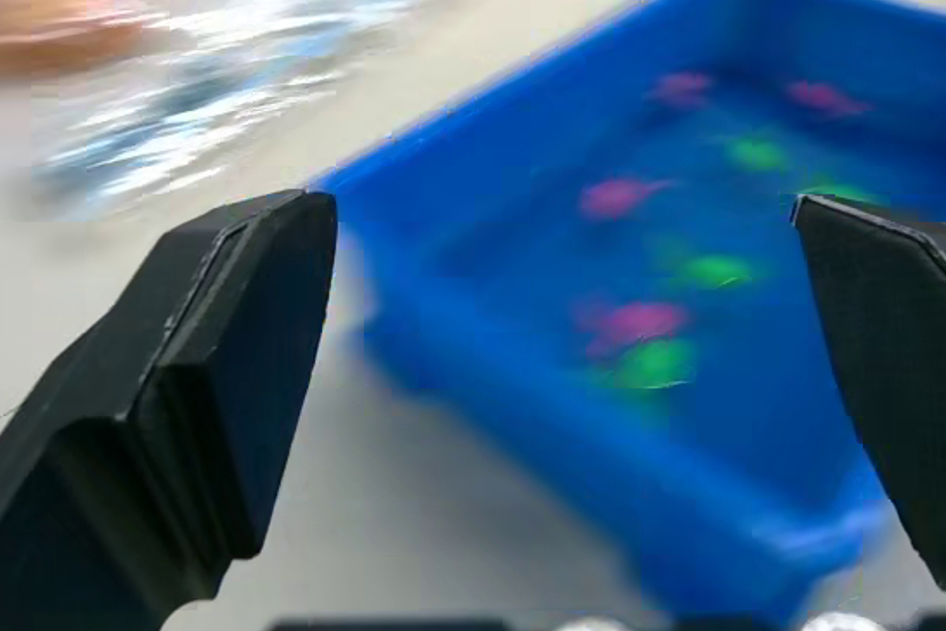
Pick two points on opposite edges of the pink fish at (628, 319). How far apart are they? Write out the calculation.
Actual size ~ 3.6 cm
Endpoints: (587, 332), (677, 305)
Apparent size = sqrt((677 - 587)**2 + (332 - 305)**2) = 94 px
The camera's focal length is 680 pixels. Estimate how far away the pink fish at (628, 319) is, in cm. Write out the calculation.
Distance from the camera = focal length * actual size / apparent size = 680 * 3.6 / 94 = 26.0 cm
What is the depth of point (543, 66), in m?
0.29
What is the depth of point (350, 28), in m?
0.50
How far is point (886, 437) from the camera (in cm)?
7.4
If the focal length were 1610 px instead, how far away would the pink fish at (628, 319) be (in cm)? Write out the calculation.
Distance from the camera = focal length * actual size / apparent size = 1610 * 3.6 / 94 = 61.7 cm
